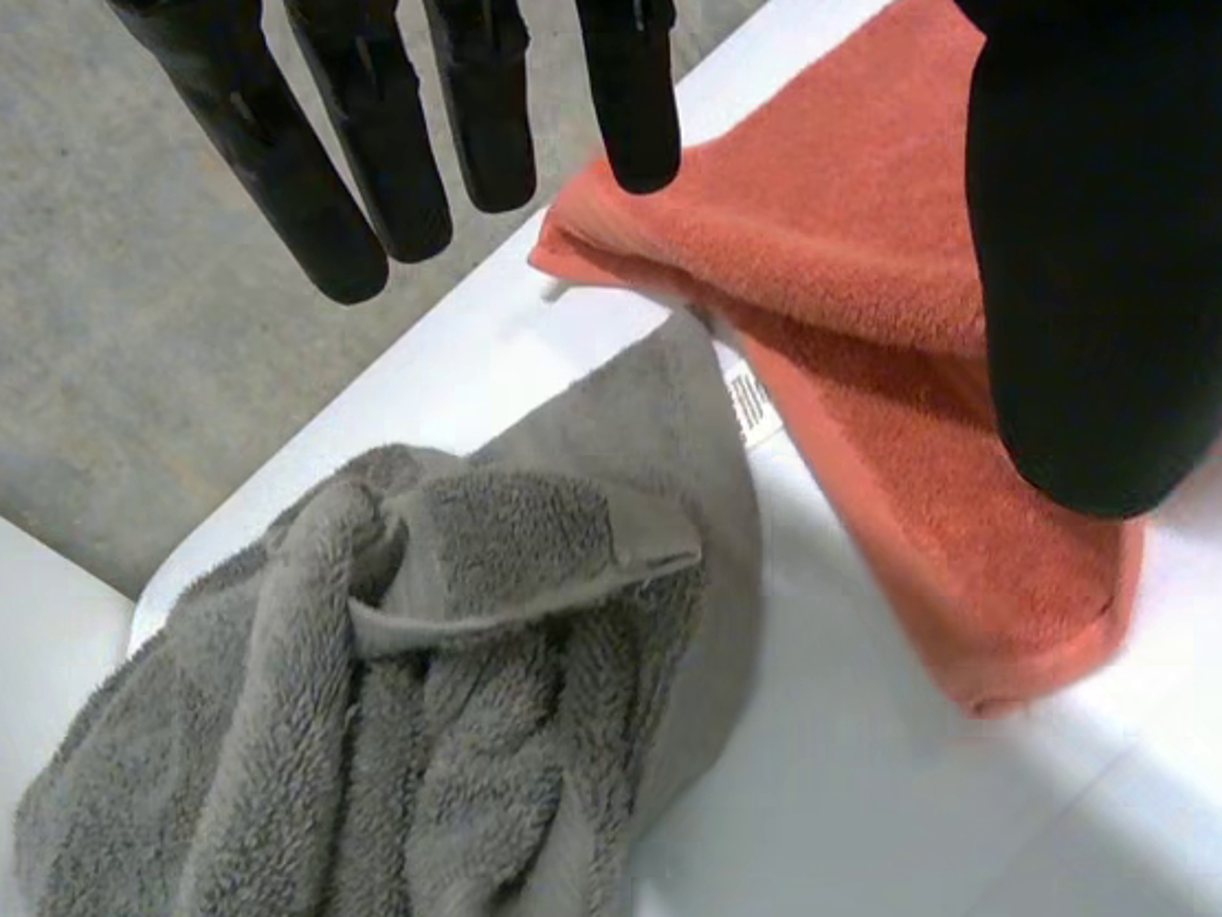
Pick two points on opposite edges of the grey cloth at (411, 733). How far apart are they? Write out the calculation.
Actual size ≈ 22.7 cm
Opposite edges: (29, 903), (759, 580)
Size in the image = √((759 − 29)² + (903 − 580)²) = 798 px
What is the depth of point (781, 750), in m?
0.20
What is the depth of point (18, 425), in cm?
54.9
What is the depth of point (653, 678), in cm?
20.6
